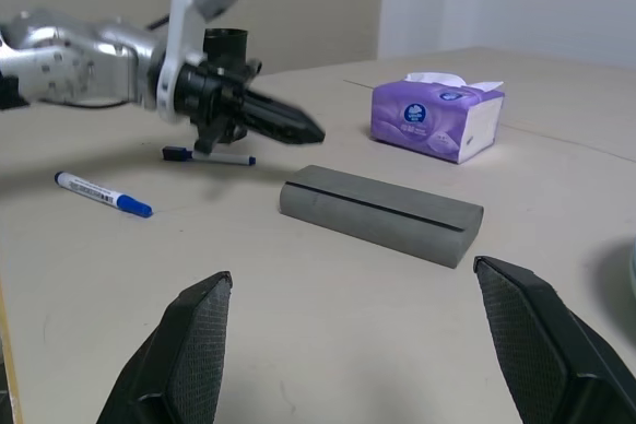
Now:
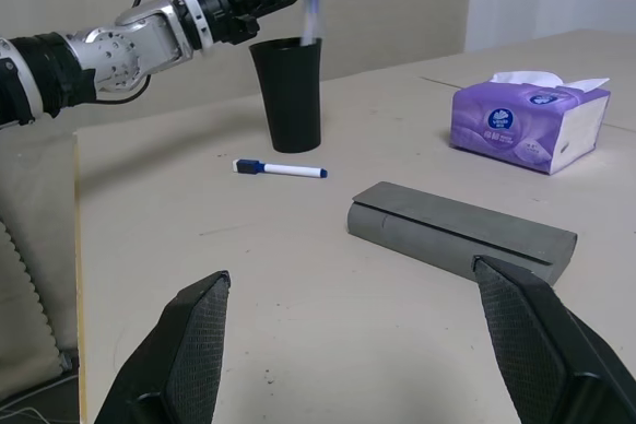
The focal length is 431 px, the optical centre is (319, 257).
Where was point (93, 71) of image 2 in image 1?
moved
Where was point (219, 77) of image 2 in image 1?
hidden
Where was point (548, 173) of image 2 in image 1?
[456, 162]
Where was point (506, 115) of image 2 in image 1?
[420, 109]
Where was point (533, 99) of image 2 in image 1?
[443, 96]
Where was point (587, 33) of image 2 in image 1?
[483, 48]
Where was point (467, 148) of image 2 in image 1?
[385, 140]
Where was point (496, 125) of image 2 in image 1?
[411, 118]
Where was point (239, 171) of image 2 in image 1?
[166, 158]
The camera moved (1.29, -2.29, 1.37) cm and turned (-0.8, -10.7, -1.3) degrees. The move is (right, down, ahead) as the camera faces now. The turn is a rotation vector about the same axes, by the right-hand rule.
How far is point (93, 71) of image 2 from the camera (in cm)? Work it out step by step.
In image 1: it moved, so can't triangulate
Estimated depth ≈ 38.3 cm
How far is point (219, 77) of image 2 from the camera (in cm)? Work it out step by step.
In image 1: hidden, so can't triangulate
Estimated depth ≈ 108.2 cm
